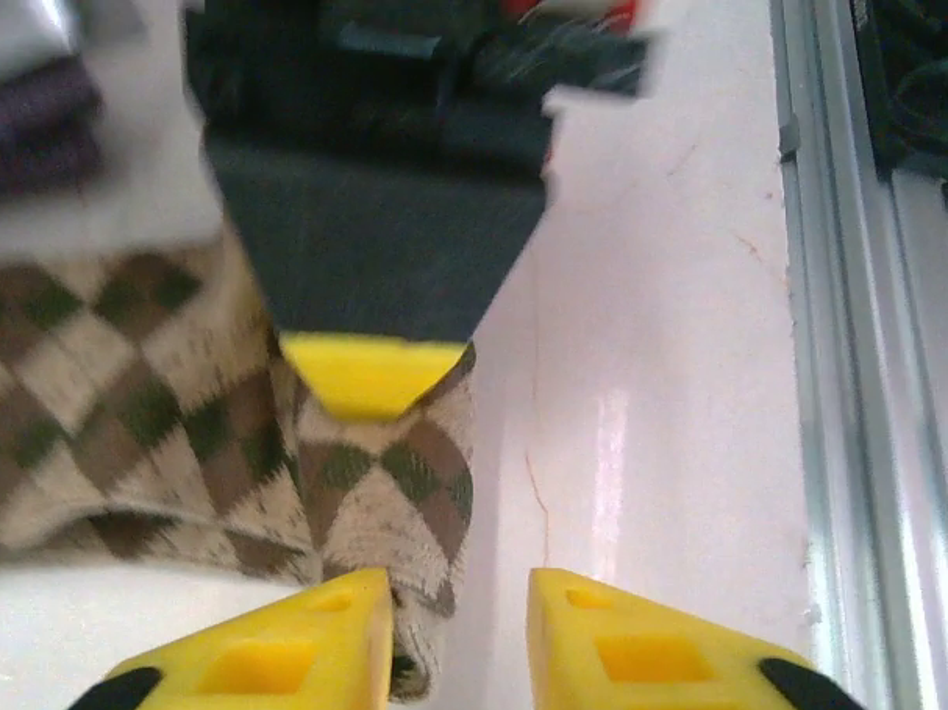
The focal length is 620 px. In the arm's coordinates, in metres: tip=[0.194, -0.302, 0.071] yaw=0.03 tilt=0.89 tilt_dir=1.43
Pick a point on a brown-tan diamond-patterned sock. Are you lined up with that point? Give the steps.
Brown-tan diamond-patterned sock: at (133, 422)
Spot straight below the gripper: (432, 612)
Offset right in the image ≈ -0.065 m
Offset up in the image ≈ 0.041 m
Image right, in the arm's axes = (cos(yaw), sin(yaw)) = (cos(0.03), sin(0.03)) = (1.000, 0.030)
Image up, in the arm's axes = (-sin(yaw), cos(yaw)) = (-0.030, 1.000)
Move = offset right × image right + offset up × image up = -0.065 × (1.000, 0.030) + 0.041 × (-0.030, 1.000) = (-0.066, 0.039) m
Goal = tip + move = (0.194, -0.302) + (-0.066, 0.039) = (0.128, -0.263) m
Distance to move = √((-0.066)² + 0.039²) = 0.077 m
Lined up (within 0.02 m)? 0.077 ≥ 0.02, so no
